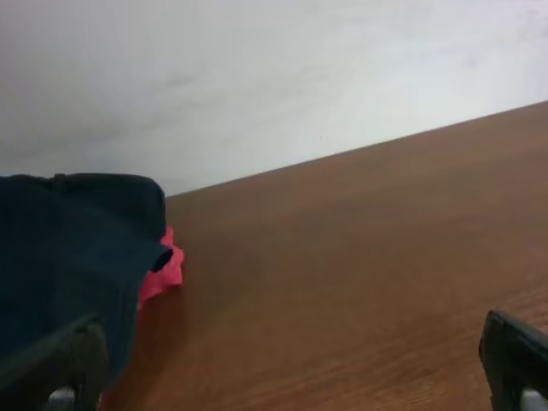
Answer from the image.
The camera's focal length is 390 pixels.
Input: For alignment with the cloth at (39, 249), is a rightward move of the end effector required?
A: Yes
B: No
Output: B
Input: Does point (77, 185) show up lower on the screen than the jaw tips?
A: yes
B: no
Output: B
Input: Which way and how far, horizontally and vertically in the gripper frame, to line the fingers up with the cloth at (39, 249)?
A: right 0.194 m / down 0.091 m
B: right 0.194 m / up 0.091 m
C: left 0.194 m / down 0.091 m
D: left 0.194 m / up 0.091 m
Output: C
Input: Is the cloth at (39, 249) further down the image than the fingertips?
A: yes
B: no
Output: B
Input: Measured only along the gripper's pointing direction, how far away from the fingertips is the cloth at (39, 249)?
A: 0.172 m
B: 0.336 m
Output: A
